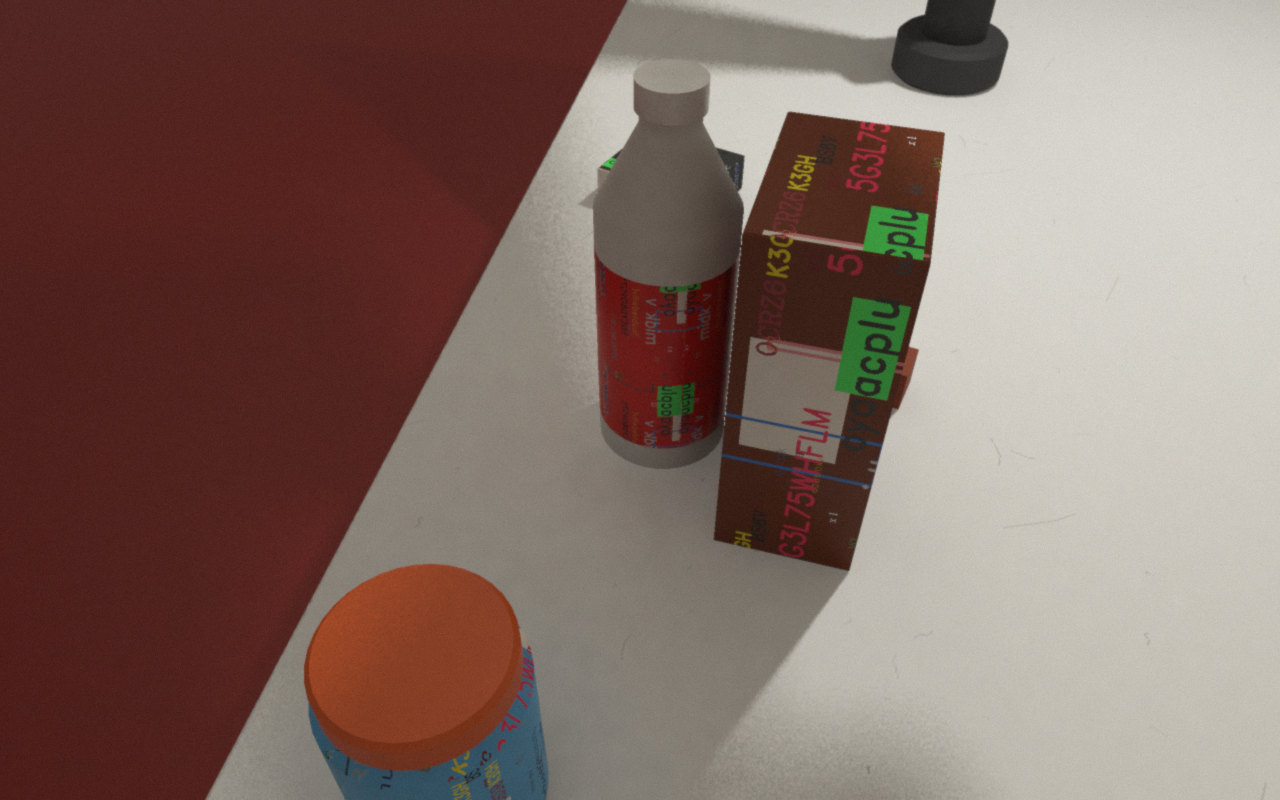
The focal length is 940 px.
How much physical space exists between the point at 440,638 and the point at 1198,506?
1.224 ft

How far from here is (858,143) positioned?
36.7cm

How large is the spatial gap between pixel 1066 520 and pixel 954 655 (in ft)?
0.334

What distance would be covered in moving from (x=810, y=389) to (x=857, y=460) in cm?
4.0

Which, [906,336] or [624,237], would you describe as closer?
[906,336]

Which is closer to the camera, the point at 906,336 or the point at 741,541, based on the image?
the point at 906,336

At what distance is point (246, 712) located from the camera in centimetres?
115.1

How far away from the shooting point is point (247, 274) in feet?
5.900

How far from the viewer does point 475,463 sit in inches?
18.72

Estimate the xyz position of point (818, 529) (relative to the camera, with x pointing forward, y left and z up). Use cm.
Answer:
(41.4, -7.9, -5.7)

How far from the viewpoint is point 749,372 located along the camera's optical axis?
36.4 centimetres

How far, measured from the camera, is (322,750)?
283 millimetres

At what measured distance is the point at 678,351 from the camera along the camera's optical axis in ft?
1.377

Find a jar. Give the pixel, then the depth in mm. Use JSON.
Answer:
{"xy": [426, 691], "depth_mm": 276}

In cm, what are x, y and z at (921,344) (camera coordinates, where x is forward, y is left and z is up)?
(54.4, -16.3, 3.2)

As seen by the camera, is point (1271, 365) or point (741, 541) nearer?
point (741, 541)

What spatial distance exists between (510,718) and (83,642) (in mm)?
1175

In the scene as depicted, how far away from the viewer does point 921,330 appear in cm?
55.3
